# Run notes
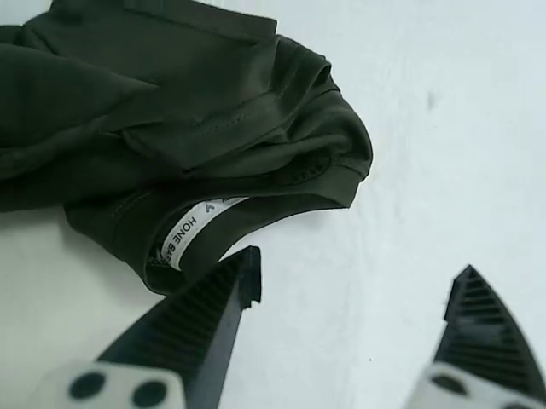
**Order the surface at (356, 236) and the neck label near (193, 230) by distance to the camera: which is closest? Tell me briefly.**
The neck label near (193, 230) is nearer.

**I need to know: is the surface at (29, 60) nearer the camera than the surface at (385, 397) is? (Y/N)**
Y

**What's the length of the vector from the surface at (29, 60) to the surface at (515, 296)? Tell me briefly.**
Looks like 282 mm.

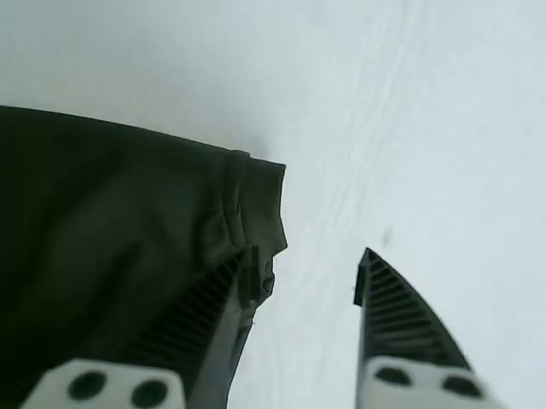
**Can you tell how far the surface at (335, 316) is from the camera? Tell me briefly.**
Around 210 mm.

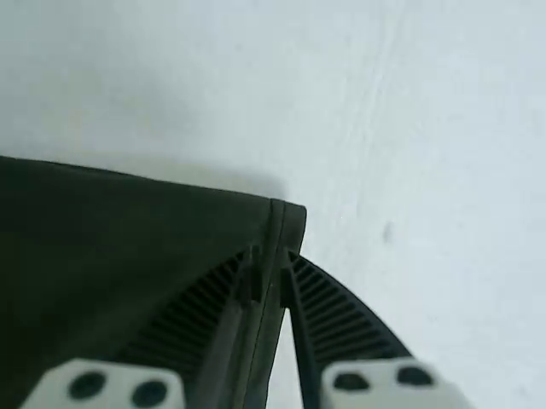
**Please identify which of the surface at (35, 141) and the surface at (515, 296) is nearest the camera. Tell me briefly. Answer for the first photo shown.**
The surface at (35, 141) is closer to the camera.

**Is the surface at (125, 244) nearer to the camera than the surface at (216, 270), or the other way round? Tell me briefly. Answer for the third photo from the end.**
The surface at (216, 270) is nearer the lens.

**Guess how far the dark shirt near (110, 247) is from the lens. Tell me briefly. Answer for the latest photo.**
The depth is 183 mm.

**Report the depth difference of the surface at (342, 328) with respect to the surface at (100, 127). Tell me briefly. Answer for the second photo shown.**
The surface at (342, 328) is farther by 31 mm.

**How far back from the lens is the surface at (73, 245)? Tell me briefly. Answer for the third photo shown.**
Close to 181 mm.

